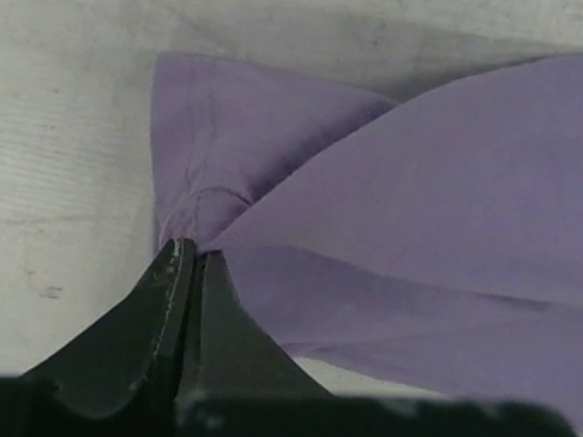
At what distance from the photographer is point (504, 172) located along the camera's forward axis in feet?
0.925

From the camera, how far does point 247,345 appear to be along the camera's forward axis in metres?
0.090

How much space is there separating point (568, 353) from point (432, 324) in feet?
0.247

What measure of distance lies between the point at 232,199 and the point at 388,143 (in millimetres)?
65

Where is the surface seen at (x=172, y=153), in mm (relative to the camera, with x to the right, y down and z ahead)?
(-47, -25, 259)

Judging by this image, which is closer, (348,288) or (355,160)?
(355,160)

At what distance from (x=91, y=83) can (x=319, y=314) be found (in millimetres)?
134

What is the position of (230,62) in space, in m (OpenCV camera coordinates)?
(-0.024, -0.060, 0.258)

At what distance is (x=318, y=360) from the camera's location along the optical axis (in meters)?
0.319

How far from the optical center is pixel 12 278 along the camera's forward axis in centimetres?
27.7

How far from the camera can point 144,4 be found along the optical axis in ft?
0.817

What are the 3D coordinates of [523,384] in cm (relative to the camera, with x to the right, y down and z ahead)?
(10.9, 7.8, 33.6)

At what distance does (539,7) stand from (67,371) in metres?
0.259

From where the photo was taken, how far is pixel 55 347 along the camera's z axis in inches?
11.47

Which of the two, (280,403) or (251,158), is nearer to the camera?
(280,403)

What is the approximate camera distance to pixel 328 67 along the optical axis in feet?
0.890

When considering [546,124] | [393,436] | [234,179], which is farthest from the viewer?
[546,124]

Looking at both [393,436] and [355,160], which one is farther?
[355,160]

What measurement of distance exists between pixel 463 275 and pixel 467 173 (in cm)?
4.3

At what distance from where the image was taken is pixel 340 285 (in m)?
0.288

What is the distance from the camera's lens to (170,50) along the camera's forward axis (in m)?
0.257

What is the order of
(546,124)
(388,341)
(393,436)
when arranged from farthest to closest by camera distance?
(388,341) → (546,124) → (393,436)

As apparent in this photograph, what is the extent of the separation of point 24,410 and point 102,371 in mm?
45
